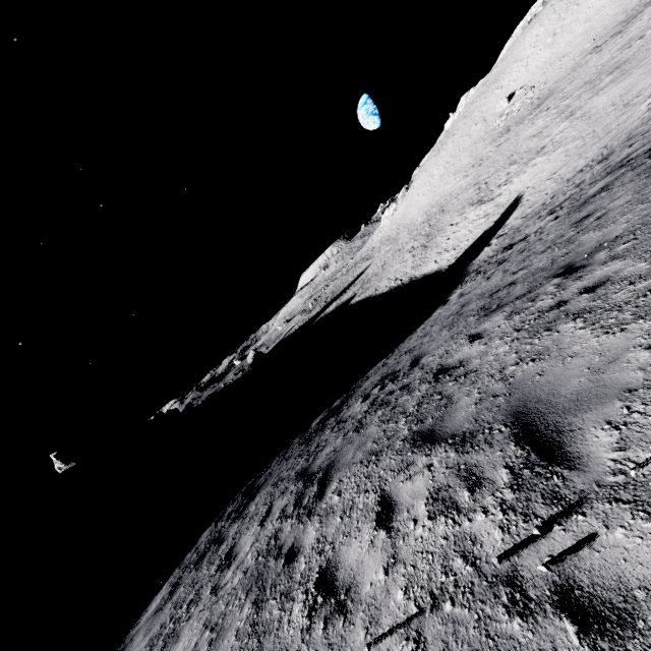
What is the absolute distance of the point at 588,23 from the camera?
145ft

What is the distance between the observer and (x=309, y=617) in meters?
3.49

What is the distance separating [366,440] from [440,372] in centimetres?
200

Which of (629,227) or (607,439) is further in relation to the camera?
(629,227)

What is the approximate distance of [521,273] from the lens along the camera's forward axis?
8.90 meters

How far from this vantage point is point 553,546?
2.16 meters

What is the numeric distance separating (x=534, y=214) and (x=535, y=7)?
7522 centimetres

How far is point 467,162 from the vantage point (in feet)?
187

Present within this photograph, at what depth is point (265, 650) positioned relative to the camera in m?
3.62

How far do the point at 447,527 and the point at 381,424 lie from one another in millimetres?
3457

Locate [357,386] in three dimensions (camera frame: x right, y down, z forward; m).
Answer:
(1.37, 2.59, 13.91)

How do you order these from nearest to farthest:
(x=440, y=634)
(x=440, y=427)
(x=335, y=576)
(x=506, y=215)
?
(x=440, y=634)
(x=335, y=576)
(x=440, y=427)
(x=506, y=215)

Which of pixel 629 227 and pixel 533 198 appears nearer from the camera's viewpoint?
pixel 629 227

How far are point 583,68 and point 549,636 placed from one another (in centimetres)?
5460

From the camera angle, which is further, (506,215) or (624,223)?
(506,215)

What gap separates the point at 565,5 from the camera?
51.0m

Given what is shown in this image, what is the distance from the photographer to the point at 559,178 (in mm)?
21672

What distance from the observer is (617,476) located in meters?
2.18

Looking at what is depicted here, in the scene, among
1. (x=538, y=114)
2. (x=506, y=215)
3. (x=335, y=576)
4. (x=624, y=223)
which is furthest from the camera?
(x=538, y=114)

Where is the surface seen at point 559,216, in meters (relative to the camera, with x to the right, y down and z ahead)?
(8.77, -4.09, 12.17)

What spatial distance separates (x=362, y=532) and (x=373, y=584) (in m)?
0.78

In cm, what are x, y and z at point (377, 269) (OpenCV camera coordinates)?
(1031, -1111, 6406)

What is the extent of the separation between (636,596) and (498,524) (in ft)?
3.17
